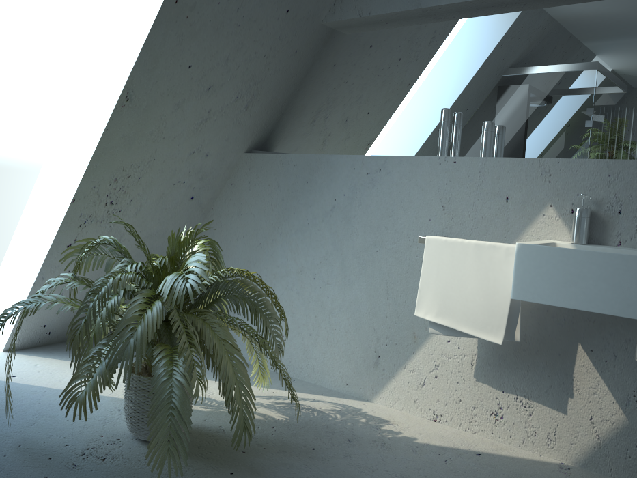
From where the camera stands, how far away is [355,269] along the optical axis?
308 centimetres

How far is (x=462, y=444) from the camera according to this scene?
8.46 feet

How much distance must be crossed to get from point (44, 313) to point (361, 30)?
2.36 meters

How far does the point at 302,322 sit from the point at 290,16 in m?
1.59

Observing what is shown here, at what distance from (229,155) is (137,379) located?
1539 millimetres

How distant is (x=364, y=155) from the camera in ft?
9.93

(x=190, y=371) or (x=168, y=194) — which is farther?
(x=168, y=194)

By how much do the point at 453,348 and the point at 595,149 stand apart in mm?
1042

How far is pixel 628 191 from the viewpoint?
231cm

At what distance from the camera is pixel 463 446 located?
2558 mm

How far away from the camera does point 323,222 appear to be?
3.20 meters

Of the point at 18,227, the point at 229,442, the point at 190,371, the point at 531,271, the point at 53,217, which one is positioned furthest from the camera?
the point at 18,227

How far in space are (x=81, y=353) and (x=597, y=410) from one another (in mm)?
1967

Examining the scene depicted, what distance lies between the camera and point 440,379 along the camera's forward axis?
2.80 metres

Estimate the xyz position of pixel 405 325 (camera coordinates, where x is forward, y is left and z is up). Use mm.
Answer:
(2909, -415, -414)

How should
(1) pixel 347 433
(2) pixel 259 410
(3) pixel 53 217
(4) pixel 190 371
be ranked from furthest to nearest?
1. (3) pixel 53 217
2. (2) pixel 259 410
3. (1) pixel 347 433
4. (4) pixel 190 371

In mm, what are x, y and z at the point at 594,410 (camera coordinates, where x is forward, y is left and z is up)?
(2400, -1085, -675)

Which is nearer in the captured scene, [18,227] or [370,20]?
[370,20]

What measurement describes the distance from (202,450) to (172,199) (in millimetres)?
1551

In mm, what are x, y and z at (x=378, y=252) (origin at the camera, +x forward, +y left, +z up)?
(2991, -296, -65)

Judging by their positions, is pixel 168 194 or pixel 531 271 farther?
pixel 168 194

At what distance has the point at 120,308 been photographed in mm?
2636

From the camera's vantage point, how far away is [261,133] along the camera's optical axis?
138 inches
